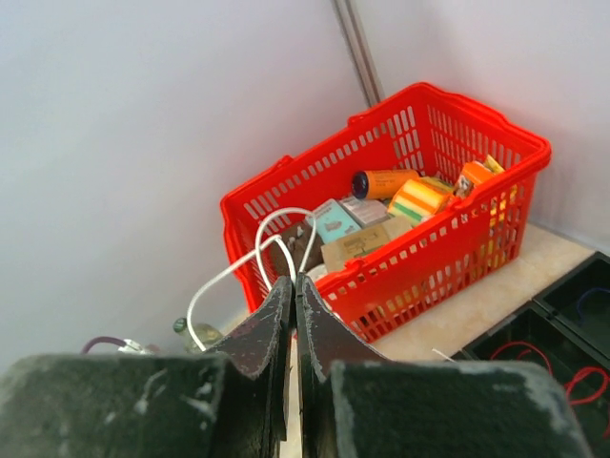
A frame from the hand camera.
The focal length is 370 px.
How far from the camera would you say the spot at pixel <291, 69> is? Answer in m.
0.694
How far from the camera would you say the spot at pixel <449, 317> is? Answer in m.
0.626
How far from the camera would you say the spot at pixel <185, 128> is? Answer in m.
0.641
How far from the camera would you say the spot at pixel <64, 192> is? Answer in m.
0.585
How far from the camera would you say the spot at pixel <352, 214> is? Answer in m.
0.710
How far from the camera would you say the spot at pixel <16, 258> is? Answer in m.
0.589
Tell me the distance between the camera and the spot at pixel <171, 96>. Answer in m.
0.607
